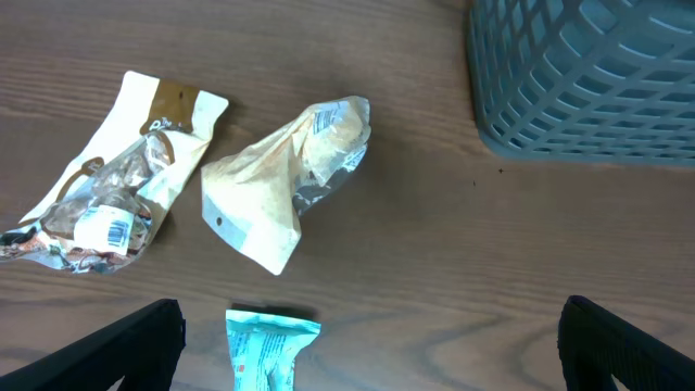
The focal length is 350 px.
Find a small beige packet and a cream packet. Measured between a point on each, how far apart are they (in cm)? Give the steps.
Small beige packet: pixel (258, 180), depth ~ 31.8 cm
Cream packet: pixel (88, 229), depth ~ 29.4 cm
Gap across the image ~ 14.5 cm
Depth gap = 31.8 - 29.4 = 2.4 cm
Distance = sqrt(gap across the image**2 + depth gap**2) = sqrt(14.5**2 + 2.4**2) = 14.7 cm
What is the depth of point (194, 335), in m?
0.33
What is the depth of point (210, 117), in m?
0.34
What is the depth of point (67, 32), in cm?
41.5
